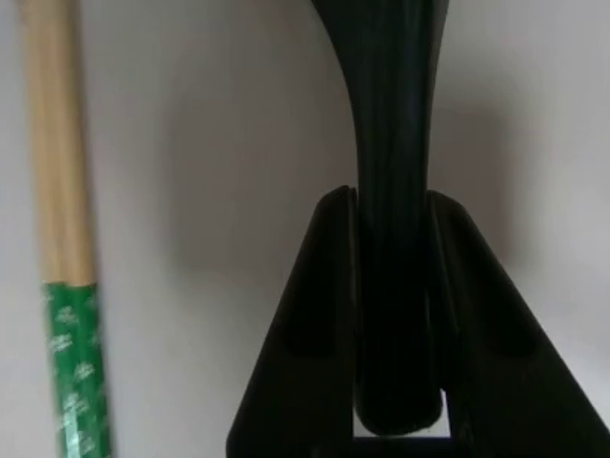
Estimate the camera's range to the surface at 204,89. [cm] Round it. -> 15 cm
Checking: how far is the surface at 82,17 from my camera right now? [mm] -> 148 mm
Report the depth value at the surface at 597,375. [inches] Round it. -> 6 in
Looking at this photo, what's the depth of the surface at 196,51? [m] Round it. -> 0.15 m
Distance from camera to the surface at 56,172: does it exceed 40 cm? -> no
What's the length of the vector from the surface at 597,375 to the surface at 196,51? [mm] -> 165 mm
